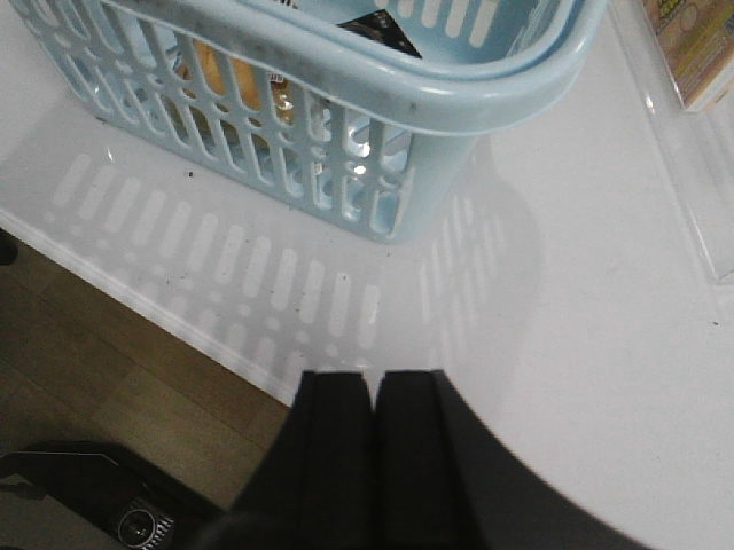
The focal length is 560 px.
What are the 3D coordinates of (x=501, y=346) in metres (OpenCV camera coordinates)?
(0.086, 0.053, 0.351)

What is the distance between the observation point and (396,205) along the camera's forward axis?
0.31 m

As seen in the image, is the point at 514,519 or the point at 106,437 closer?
the point at 514,519

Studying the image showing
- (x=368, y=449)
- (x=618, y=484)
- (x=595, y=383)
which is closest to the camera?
(x=368, y=449)

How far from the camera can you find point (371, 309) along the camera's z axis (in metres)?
0.35

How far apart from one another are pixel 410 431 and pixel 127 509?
106.8cm

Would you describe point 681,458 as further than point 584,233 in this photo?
No

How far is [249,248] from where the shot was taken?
364 mm

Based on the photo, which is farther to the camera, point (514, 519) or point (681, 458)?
point (681, 458)

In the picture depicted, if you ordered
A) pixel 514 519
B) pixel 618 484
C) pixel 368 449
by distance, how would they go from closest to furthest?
1. pixel 514 519
2. pixel 368 449
3. pixel 618 484

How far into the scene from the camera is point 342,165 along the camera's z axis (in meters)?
0.29

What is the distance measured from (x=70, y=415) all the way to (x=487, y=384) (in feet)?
3.15

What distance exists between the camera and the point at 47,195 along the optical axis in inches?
14.45

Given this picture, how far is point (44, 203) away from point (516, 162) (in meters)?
0.32

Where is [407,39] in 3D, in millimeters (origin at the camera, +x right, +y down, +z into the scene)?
(32, -160, 408)

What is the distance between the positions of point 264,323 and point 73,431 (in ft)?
2.88

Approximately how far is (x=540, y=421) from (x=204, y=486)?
2.772 feet

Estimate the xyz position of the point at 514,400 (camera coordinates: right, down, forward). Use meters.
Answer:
(0.090, 0.083, 0.338)

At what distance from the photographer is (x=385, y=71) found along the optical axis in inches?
7.50

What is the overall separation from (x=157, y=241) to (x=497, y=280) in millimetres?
220

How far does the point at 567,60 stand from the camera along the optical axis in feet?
0.66

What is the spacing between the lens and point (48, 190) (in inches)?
14.50

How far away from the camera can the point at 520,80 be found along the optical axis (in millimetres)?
194
